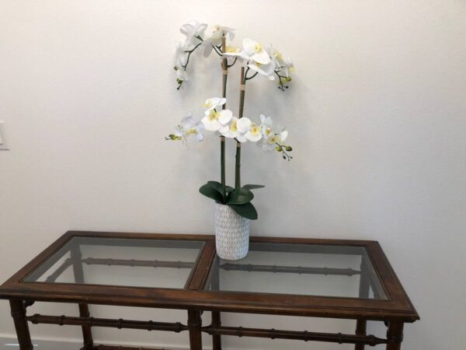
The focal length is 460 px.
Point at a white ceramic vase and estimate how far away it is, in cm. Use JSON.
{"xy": [231, 233], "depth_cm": 144.4}
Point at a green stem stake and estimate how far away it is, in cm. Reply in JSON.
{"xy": [224, 95], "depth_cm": 143.2}
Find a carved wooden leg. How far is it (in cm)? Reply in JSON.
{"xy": [81, 306], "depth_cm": 173.6}
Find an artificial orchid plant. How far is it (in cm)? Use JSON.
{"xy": [223, 114], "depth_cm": 132.5}
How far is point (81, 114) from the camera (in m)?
1.607
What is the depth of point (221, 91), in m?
1.534
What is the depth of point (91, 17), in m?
1.525
